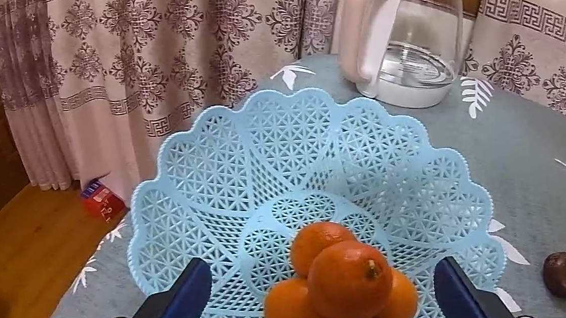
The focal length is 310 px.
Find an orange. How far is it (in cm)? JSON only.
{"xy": [349, 274], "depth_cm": 12.8}
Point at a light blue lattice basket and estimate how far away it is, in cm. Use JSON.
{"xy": [237, 183], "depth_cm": 22.0}
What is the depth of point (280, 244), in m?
0.204
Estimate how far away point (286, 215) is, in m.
0.222
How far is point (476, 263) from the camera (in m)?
0.170
